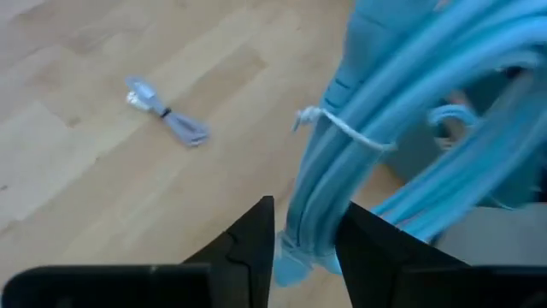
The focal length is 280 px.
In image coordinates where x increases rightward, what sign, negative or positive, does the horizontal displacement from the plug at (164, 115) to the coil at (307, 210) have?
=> positive
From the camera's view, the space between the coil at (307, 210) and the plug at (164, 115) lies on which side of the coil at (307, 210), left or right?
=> left
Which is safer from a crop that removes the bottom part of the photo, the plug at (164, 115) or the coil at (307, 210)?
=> the plug
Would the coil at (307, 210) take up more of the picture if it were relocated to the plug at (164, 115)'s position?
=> no
